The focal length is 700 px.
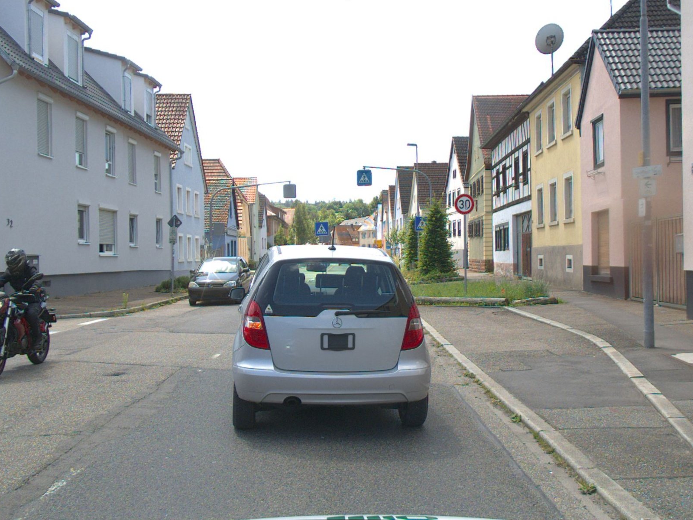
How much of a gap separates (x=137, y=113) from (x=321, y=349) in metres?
29.0

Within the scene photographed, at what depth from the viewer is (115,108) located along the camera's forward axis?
28360 mm

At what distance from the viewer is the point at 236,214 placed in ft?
180

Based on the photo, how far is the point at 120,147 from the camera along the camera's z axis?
93.3 feet

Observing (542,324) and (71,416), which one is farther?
(542,324)

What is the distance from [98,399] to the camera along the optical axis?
7349 mm

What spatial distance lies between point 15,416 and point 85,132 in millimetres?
20558

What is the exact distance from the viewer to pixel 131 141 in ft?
97.7

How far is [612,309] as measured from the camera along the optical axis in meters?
15.5

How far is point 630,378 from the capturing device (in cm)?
818

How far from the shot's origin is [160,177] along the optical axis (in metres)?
33.9

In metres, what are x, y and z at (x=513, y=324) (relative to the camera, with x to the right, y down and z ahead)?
(3.43, 1.27, 14.43)

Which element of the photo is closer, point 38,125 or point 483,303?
point 483,303

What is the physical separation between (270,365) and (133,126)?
24605mm

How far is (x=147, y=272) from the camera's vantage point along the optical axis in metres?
31.8

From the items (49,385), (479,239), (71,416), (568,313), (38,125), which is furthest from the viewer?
(479,239)

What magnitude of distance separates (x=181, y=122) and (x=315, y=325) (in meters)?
34.4

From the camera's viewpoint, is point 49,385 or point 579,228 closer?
point 49,385

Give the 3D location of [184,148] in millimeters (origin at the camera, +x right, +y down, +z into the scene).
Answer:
(-9039, -5926, 38930)

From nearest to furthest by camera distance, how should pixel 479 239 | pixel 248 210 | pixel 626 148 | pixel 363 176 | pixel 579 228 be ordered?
1. pixel 626 148
2. pixel 579 228
3. pixel 363 176
4. pixel 479 239
5. pixel 248 210

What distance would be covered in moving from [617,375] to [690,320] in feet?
17.2

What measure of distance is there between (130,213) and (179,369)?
21640 mm

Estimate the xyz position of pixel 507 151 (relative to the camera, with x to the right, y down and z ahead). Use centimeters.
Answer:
(814, -522, 3538)
